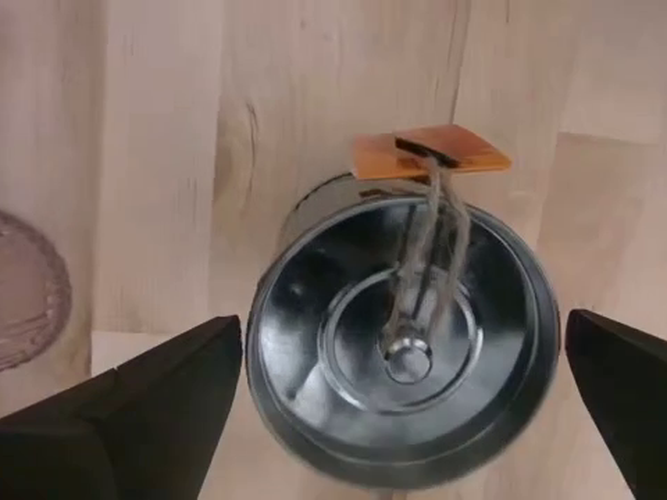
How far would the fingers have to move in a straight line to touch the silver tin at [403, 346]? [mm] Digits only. 5
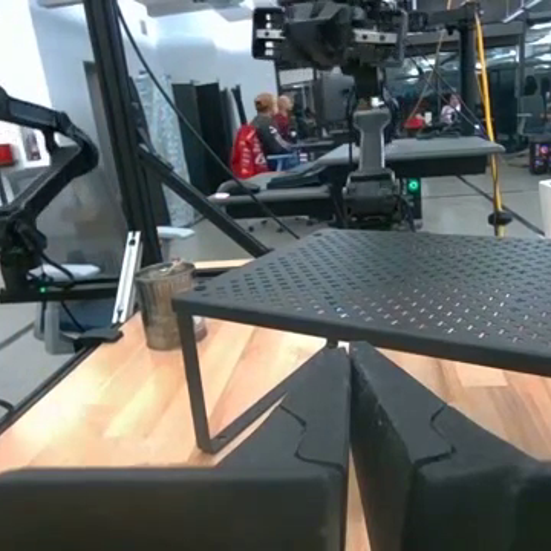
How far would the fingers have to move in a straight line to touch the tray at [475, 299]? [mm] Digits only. 217
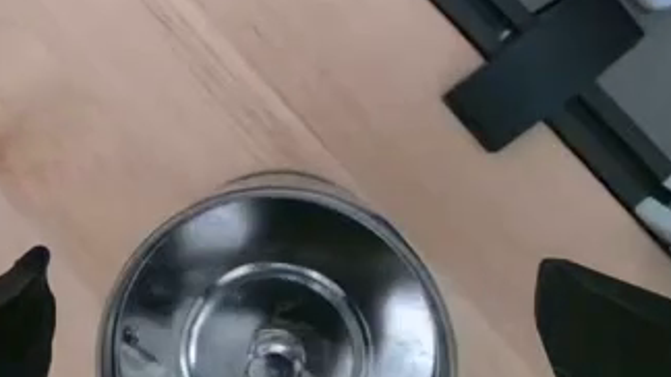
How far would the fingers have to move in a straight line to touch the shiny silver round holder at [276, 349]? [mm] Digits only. 35
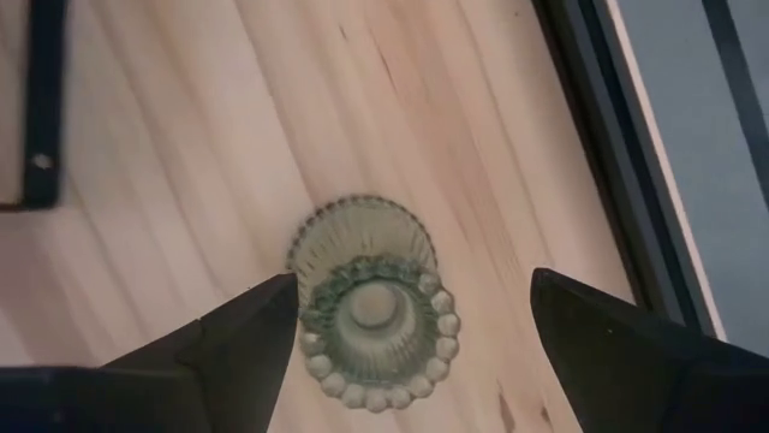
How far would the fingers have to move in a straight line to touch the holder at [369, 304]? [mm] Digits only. 15
